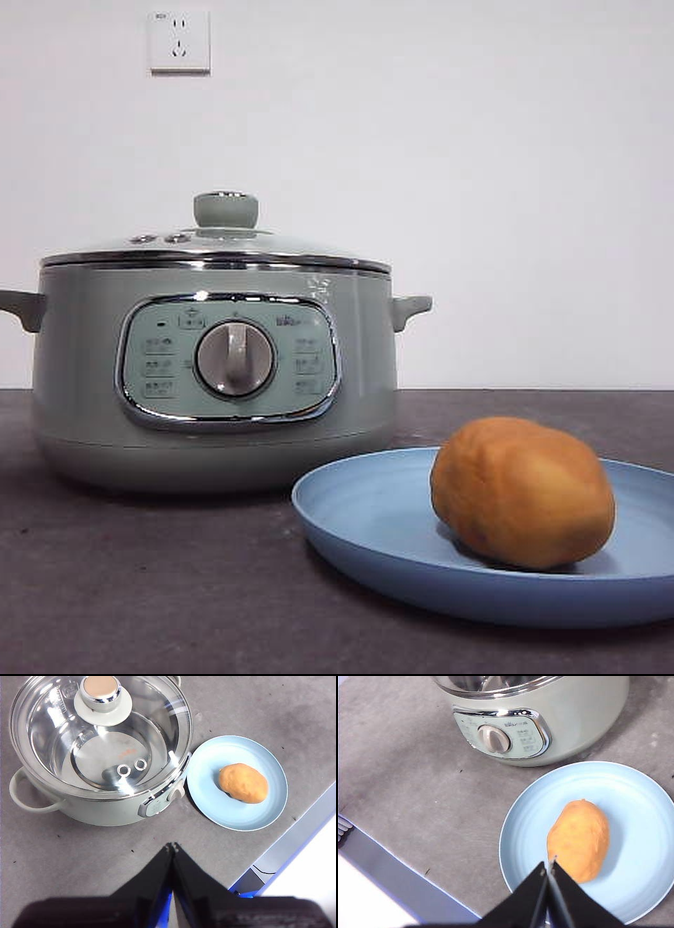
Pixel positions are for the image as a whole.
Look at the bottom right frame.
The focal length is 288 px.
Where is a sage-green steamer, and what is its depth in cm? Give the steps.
Location: (582, 718)
Opposite edges: (453, 713), (619, 713)
Apparent size = 619 - 453 = 166 px
Physical size ~ 20.9 cm
Depth = focal length * physical size / apparent size = 288 * 20.9 / 166 = 36.3 cm
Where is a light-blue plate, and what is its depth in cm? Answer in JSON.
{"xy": [646, 821], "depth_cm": 32.9}
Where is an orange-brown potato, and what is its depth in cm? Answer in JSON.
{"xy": [579, 839], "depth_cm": 28.7}
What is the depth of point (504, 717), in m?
0.315
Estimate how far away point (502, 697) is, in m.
0.300
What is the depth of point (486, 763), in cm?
44.9
